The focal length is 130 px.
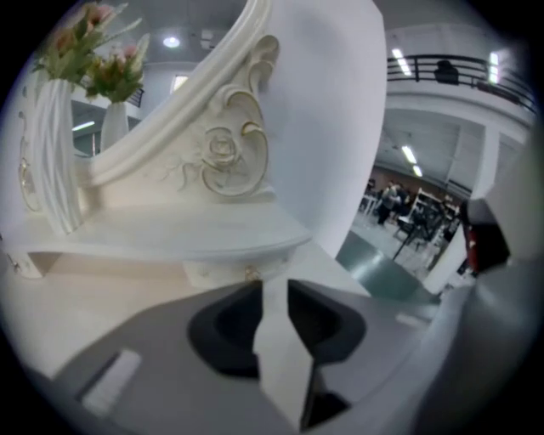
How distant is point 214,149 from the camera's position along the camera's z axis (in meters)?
0.16

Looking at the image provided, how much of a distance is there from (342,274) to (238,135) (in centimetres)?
33.2

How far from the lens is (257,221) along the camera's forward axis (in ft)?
0.65

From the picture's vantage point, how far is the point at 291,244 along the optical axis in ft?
0.54

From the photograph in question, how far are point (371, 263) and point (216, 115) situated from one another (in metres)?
2.38

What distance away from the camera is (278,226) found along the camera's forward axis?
7.68 inches

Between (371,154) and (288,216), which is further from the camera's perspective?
(371,154)

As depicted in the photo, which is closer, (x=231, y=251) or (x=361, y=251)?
(x=231, y=251)

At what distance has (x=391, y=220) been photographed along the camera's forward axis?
10.526ft

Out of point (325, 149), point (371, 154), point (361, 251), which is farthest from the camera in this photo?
point (361, 251)

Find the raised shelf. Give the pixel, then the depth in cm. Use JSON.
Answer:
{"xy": [170, 227], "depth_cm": 14.0}

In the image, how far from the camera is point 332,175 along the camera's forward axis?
14.31 inches

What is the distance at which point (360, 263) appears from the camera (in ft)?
5.38

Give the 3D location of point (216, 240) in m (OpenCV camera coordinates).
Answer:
(-0.064, 0.025, 0.138)

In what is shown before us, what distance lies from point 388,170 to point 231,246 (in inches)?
215.59

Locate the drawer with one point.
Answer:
(223, 273)

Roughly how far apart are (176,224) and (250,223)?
0.339 ft

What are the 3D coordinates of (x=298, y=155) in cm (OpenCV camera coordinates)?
(6.3, -15.2, 28.7)

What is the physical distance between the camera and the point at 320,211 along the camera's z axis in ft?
1.35
